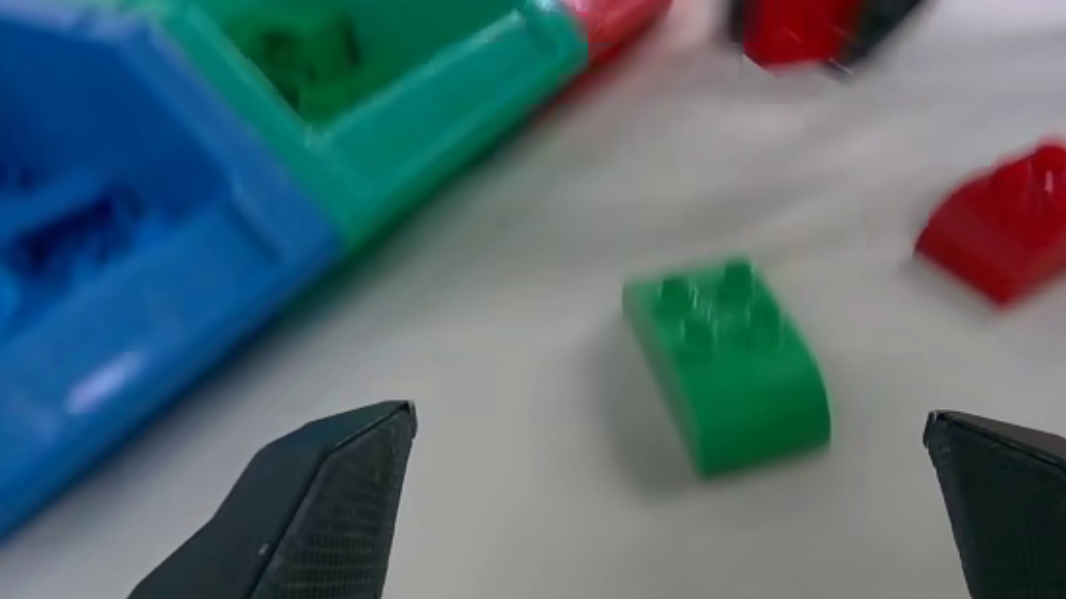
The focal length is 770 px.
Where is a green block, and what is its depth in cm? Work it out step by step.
Position in the image: (732, 364)
Opposite edges: (663, 393), (797, 332)
Span in pixels = sqrt((797 - 663)**2 + (393 - 332)**2) = 147 px
Actual span ~ 3.2 cm
Distance from the camera = focal length * actual span / span in pixels = 770 * 3.2 / 147 = 16.8 cm
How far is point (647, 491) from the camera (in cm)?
15.9
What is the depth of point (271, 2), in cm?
28.6
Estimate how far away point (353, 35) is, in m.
0.293
